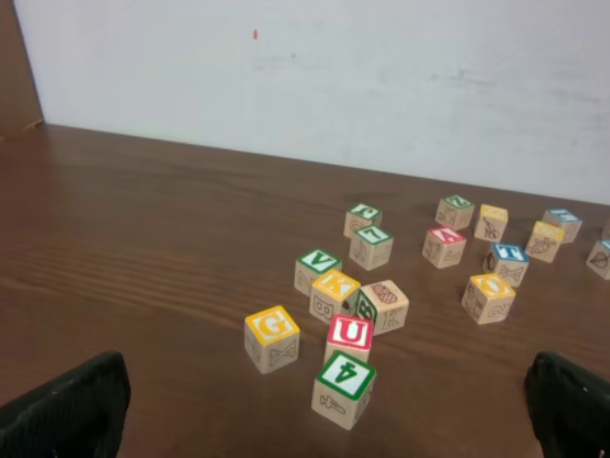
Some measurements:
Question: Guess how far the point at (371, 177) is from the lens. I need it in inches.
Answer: around 23.4 inches

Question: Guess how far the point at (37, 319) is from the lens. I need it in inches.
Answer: around 12.7 inches

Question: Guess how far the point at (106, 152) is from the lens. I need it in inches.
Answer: around 23.7 inches

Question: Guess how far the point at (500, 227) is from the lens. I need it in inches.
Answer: around 17.8 inches

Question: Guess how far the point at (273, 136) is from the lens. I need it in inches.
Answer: around 24.5 inches

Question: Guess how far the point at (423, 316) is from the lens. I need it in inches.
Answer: around 13.9 inches

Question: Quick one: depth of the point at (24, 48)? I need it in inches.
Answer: around 24.9 inches

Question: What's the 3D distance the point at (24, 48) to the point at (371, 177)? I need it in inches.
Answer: around 21.7 inches

